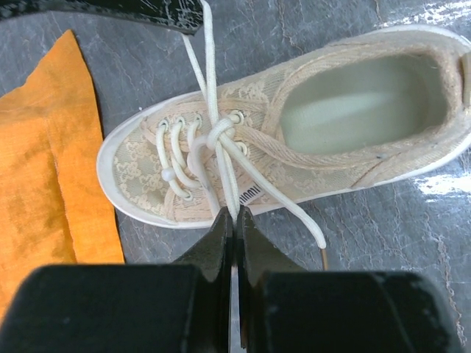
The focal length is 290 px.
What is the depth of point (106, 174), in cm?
21.1
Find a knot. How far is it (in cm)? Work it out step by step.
Pixel: (224, 125)
Edges: (207, 141), (233, 124)
Apparent span = √((233 - 207)² + (141 - 124)²) = 31 px
Actual span ≈ 1.5 cm
Distance = focal length × actual span / apparent span = 290 × 1.5 / 31 = 14.0 cm
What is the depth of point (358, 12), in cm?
16.8
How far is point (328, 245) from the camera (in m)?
0.207
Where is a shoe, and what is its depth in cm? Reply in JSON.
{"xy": [366, 110], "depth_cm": 13.9}
